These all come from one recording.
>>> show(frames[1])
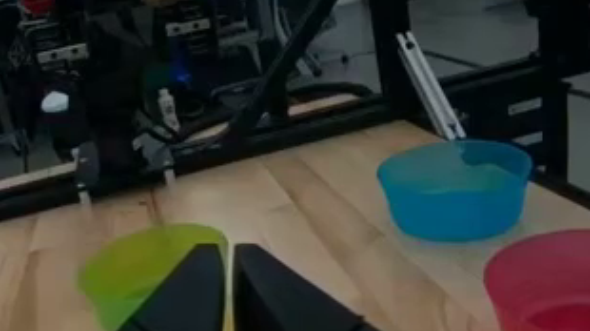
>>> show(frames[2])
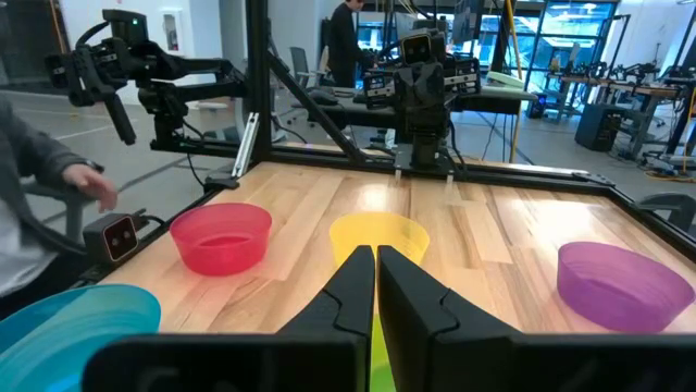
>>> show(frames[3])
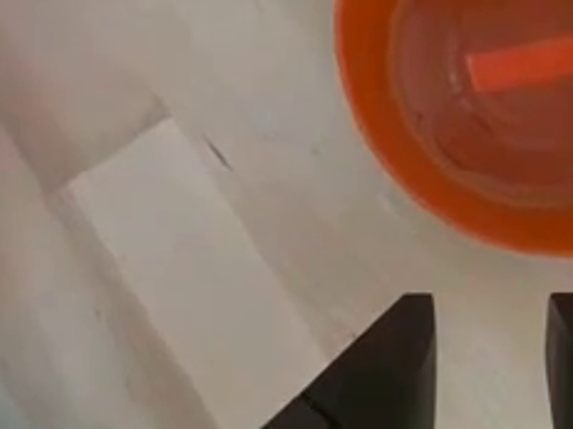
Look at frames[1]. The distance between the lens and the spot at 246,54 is 285.5 centimeters.
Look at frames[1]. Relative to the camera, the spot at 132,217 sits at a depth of 65.6 centimeters.
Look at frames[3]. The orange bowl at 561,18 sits 23.8 centimeters from the camera.
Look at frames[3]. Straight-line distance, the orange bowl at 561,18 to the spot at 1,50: 17.7 centimeters.
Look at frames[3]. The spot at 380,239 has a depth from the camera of 25.3 centimeters.
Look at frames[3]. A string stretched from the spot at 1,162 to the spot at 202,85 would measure 6.8 centimeters.
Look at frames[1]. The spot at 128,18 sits 56.4 centimeters from the camera.
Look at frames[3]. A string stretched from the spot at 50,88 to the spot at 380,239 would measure 11.5 centimeters.
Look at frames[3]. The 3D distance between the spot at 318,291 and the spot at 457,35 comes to 9.1 centimeters.
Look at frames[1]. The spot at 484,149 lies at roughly 58.9 centimeters from the camera.
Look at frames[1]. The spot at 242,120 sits 79.8 centimeters from the camera.
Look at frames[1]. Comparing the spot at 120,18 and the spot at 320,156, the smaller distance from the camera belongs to the spot at 120,18.
